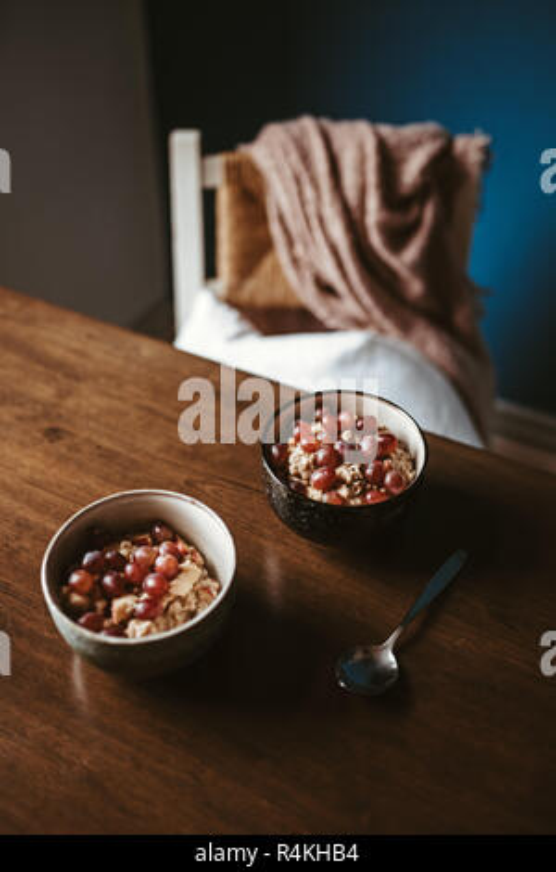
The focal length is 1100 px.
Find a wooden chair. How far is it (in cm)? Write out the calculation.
Location: (251, 234)
Opposite edges: (173, 230), (466, 249)
Span in the image = sqrt((466 - 173)**2 + (249 - 230)**2) = 294 px
True span ~ 39.6 cm
Distance from the camera = focal length * true span / span in the image = 1100 * 39.6 / 294 = 148.2 cm
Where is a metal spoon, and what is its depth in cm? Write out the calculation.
Location: (382, 657)
Opposite edges: (351, 691), (466, 551)
Span in the image = sqrt((466 - 351)**2 + (691 - 551)**2) = 181 px
True span ~ 14.3 cm
Distance from the camera = focal length * true span / span in the image = 1100 * 14.3 / 181 = 86.9 cm
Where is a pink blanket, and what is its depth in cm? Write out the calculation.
Location: (380, 236)
Opposite edges: (299, 121), (488, 422)
Span in the image = sqrt((488 - 299)**2 + (422 - 121)**2) = 355 px
True span ~ 46.4 cm
Distance from the camera = focal length * true span / span in the image = 1100 * 46.4 / 355 = 143.8 cm
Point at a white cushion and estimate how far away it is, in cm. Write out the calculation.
Location: (330, 364)
Opposite edges: (186, 323), (464, 405)
Span in the image = sqrt((464 - 186)**2 + (405 - 323)**2) = 290 px
True span ~ 36.3 cm
Distance from the camera = focal length * true span / span in the image = 1100 * 36.3 / 290 = 137.7 cm
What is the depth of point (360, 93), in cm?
176.6
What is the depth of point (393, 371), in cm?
136.7
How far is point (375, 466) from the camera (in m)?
0.932
